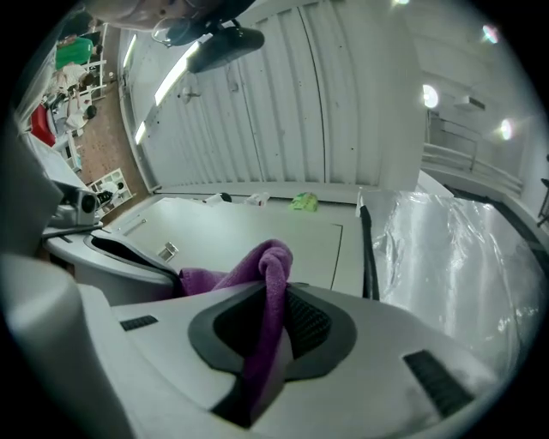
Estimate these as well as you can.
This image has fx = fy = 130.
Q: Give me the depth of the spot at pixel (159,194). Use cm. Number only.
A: 316.1
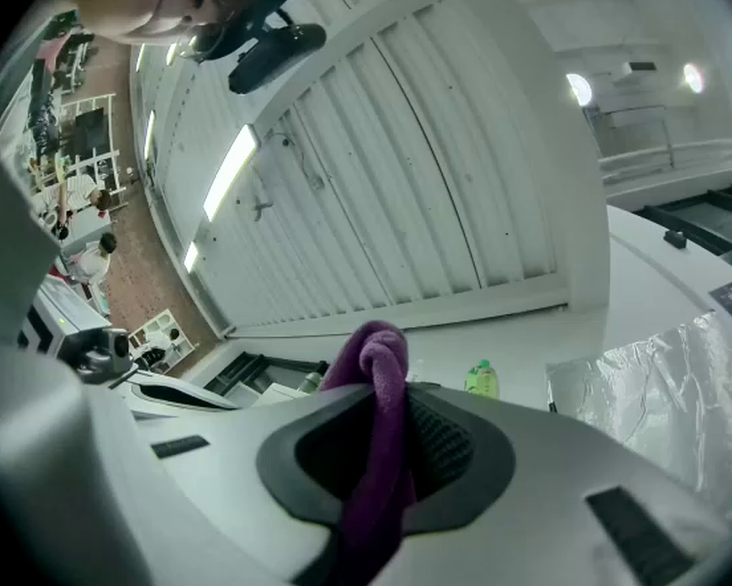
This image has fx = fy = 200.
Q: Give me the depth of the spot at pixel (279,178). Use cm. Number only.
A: 152.3
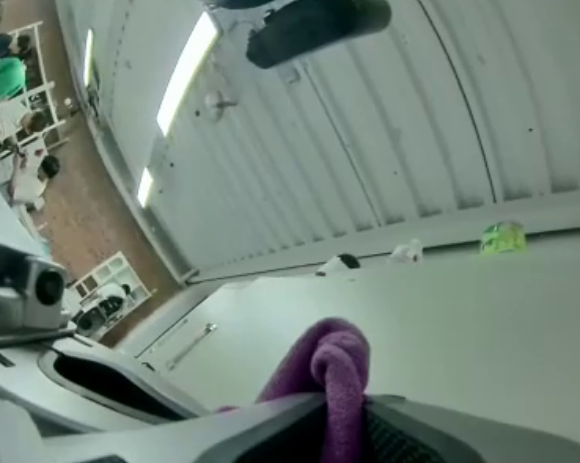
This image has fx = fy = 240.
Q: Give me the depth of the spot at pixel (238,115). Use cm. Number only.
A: 190.0
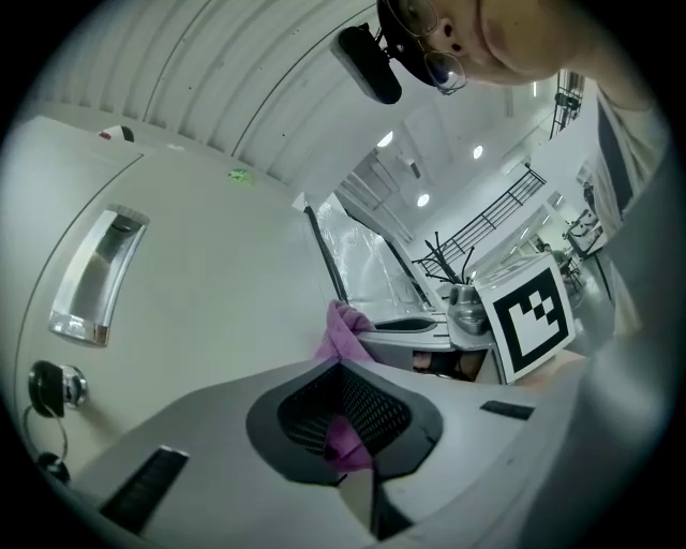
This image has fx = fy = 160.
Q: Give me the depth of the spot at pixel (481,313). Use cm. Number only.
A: 10.4
